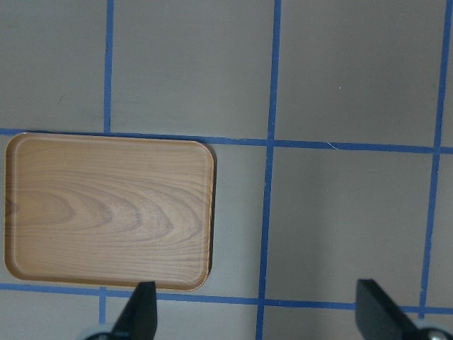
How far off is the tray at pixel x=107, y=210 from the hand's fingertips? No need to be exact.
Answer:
about 15 in
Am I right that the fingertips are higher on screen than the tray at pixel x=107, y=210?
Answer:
no
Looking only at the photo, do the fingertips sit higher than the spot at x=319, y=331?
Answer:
yes
